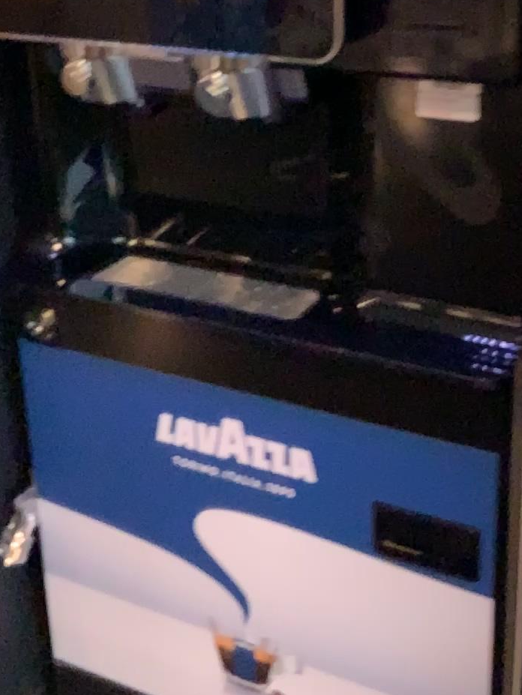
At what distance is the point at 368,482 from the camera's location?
54.7 inches

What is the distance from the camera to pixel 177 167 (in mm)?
1489

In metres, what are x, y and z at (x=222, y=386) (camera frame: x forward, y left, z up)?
(1.43, 0.05, -0.04)

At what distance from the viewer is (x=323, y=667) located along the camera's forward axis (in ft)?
5.09

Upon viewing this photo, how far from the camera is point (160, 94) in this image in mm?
1336

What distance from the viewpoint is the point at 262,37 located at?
115cm

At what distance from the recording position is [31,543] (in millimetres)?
1734

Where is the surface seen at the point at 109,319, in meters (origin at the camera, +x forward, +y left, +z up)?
(1.49, 0.19, 0.03)

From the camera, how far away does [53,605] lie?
5.83 feet

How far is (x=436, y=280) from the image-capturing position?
1308 millimetres

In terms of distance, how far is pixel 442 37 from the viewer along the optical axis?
117 centimetres

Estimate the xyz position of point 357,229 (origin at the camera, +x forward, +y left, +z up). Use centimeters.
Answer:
(135, -11, 13)
